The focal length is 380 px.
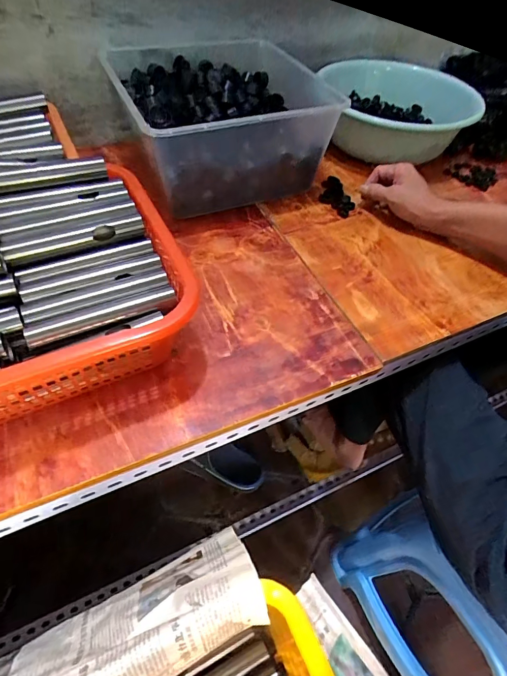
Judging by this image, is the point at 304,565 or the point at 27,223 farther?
the point at 304,565

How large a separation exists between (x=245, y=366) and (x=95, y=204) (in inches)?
9.79

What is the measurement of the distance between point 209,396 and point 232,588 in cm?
17.6

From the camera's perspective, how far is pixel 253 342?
45.1cm

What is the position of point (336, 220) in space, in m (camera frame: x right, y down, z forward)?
(0.131, -0.186, 0.607)

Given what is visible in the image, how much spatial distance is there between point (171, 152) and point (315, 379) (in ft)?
1.11

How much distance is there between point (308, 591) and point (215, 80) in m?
0.96

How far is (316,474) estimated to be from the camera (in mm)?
942

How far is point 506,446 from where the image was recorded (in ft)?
1.48

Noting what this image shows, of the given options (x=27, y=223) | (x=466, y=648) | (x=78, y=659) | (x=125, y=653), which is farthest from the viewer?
(x=466, y=648)

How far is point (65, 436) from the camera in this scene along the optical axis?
36.7cm

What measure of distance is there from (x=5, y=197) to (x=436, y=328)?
0.52 metres

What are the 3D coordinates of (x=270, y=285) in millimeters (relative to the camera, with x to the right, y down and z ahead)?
(22, -70, 509)

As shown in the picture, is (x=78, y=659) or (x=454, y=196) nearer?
(x=78, y=659)

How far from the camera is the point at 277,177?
592mm

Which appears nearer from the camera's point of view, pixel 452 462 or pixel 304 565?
pixel 452 462

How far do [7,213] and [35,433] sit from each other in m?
0.23

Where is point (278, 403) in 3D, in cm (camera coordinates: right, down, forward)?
(2.6, 6.8, 40.2)

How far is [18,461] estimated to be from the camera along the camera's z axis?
1.141 feet

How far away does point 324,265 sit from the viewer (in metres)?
0.54

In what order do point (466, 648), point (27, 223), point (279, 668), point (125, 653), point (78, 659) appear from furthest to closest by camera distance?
point (466, 648)
point (279, 668)
point (27, 223)
point (78, 659)
point (125, 653)

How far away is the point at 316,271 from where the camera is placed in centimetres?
53.3

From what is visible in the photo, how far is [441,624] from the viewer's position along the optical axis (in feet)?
2.66
